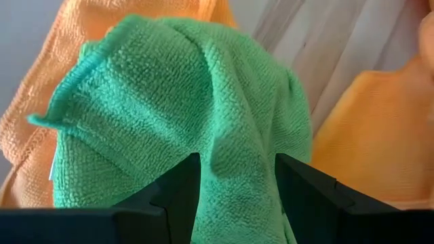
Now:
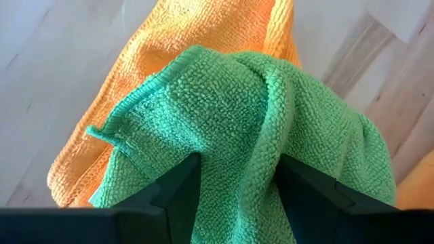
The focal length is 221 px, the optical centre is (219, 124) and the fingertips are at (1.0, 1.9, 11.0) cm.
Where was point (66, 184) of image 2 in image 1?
[17, 141]
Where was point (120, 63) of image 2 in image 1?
[60, 20]
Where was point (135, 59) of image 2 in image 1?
[75, 15]
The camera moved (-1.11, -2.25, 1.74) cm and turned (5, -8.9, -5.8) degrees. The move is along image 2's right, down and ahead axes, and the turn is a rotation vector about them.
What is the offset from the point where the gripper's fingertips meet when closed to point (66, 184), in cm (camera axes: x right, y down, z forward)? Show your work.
Same point in image 1: (17, 141)
Lens distortion: small
With the camera's turn undone = (17, 141) rotated by (-5, 8.9, 5.8) degrees = (70, 141)
Shift in y = 141 - 184 = -43 px
Pixels from centre = 141 - 124 = 17 px
Depth = (focal length * move down - pixels from centre * move ahead) / shift = (221 * (-2.25) - 17 * 1.74) / (-43) = (-497.25 - 29.58) / (-43) = -526.83 / (-43) = 12.3 cm
Right of the camera = (x - centre x) * depth / focal length = (66 - 219) * 12.3 / 221 = -8.5 cm
Down from the camera = (y - centre y) * depth / focal length = (184 - 124) * 12.3 / 221 = 3.3 cm
Offset = (right, down, depth) - fingertips = (-8.5, 3.3, 12.3) - (1.0, 1.9, 11.0) = (-9.5, 1.4, 1.3) cm
Between the fingers? no
